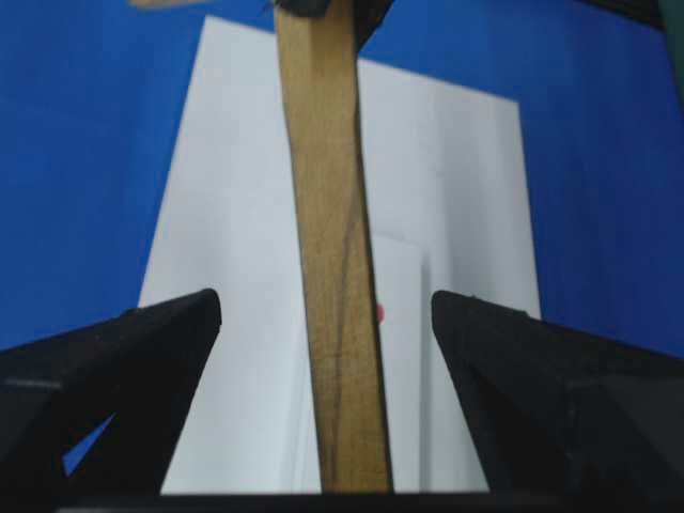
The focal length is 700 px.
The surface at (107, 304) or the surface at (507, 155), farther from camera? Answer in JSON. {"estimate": "surface at (507, 155)"}
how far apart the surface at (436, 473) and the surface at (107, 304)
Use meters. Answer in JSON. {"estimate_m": 0.183}
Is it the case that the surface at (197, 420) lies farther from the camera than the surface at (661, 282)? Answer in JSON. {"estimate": false}
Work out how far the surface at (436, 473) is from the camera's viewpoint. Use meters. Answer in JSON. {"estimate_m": 0.332}
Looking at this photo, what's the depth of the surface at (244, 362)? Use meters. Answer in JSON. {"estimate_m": 0.347}
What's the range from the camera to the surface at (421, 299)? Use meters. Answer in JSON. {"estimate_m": 0.381}
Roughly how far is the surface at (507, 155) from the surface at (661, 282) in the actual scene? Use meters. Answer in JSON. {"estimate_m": 0.121}
